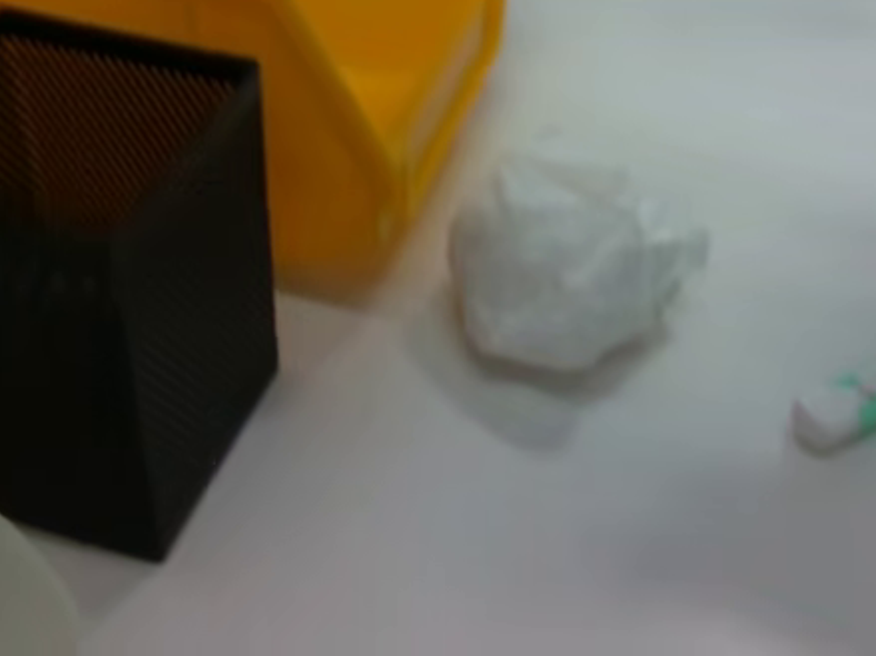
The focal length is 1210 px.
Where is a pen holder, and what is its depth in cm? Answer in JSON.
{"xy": [52, 246], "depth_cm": 24.5}
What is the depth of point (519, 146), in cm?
45.4
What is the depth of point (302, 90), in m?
0.334
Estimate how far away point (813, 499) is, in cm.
32.9
